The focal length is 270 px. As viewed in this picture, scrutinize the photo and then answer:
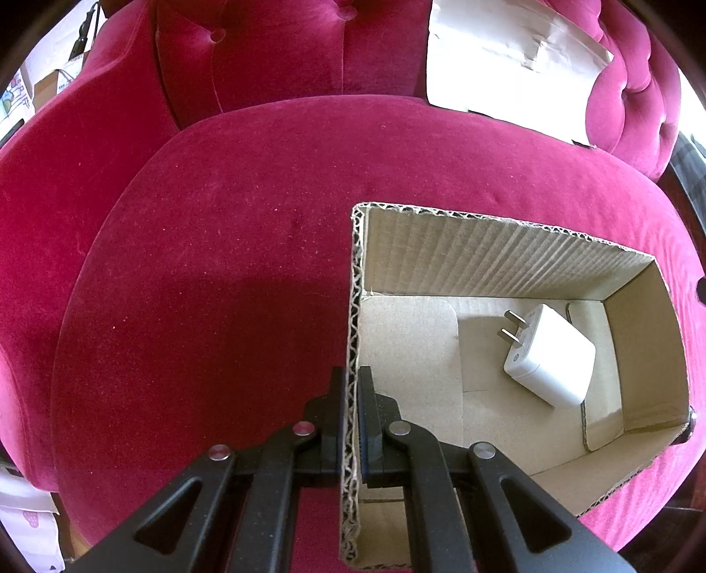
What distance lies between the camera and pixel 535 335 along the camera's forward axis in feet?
0.430

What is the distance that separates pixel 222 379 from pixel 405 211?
151 mm

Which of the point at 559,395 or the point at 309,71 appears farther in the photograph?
the point at 309,71

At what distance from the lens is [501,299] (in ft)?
0.529

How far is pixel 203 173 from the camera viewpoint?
0.817ft

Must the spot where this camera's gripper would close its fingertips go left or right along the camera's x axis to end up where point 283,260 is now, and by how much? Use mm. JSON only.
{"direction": "left", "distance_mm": 51}

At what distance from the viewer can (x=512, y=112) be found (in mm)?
268

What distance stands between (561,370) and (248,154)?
344 mm

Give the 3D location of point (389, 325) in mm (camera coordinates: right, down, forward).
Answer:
(22, 14, 155)

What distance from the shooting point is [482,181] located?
23.0 cm

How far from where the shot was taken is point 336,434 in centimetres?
7.4

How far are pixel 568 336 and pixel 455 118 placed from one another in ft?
1.024

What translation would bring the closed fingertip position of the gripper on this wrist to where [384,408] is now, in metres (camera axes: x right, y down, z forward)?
(0.011, 0.001, -0.045)

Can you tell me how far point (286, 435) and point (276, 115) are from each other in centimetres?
37.9

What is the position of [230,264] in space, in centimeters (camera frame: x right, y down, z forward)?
(-9.6, -3.0, 19.8)

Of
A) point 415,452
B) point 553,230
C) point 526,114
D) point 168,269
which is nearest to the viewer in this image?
point 415,452

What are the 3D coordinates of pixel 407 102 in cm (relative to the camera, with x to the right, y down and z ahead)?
(7.8, -28.3, 30.0)

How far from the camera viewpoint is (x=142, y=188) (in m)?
0.254

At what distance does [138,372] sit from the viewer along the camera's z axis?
164mm

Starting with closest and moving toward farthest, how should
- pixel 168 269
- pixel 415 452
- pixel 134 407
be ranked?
pixel 415 452 < pixel 134 407 < pixel 168 269

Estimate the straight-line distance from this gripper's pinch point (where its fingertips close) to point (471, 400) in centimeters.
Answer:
7.0

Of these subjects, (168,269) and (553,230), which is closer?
(553,230)

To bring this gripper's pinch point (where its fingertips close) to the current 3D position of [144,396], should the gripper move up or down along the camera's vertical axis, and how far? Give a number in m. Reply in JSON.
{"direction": "down", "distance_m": 0.039}

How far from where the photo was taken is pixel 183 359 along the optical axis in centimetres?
16.7

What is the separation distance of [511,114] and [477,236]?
33.3cm

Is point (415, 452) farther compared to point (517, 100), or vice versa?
point (517, 100)

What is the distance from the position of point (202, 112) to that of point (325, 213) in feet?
1.098
